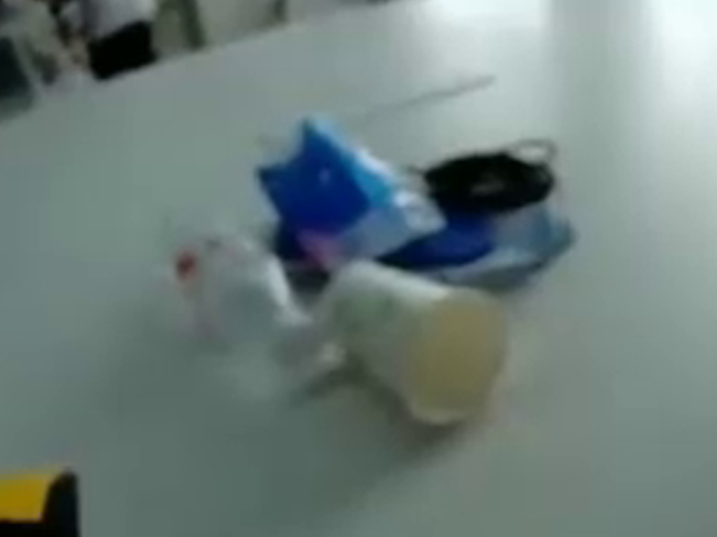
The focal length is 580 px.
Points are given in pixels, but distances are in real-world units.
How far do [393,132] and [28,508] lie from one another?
54.1 centimetres

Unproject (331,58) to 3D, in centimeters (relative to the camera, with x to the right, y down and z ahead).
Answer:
(-4.6, -32.2, 85.3)

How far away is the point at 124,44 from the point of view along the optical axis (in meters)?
2.449

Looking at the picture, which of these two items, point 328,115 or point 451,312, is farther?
point 328,115

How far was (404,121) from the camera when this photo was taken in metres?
0.609

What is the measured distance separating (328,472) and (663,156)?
1.317 feet

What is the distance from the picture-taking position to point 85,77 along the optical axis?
2333mm

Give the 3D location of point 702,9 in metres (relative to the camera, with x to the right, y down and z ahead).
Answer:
(0.675, -0.512, 0.919)

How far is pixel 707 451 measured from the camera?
0.765ft

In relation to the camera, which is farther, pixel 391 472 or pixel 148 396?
pixel 148 396

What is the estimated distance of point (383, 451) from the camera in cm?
27.7

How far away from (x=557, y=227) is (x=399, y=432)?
16.8cm

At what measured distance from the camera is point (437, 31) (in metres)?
0.908

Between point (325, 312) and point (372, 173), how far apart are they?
0.425 feet

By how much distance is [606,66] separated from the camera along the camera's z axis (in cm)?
67.5

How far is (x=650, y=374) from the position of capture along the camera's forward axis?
28.1 centimetres

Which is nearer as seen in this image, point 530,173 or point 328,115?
point 530,173

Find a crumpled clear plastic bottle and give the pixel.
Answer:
(233, 295)
